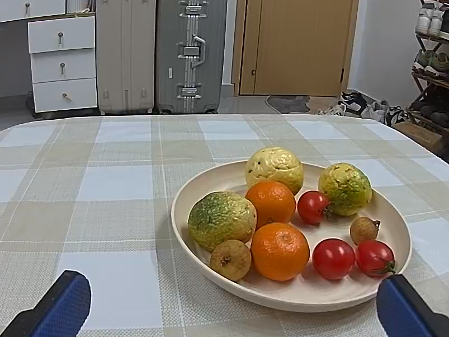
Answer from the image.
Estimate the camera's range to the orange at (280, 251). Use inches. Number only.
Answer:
8.5
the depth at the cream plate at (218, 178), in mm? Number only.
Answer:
329
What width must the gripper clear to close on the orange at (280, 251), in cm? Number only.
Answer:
3.9
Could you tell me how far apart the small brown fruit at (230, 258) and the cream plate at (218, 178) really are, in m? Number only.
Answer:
0.125
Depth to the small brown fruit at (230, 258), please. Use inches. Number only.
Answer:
8.5
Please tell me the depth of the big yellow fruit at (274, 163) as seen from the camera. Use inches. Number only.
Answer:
11.6
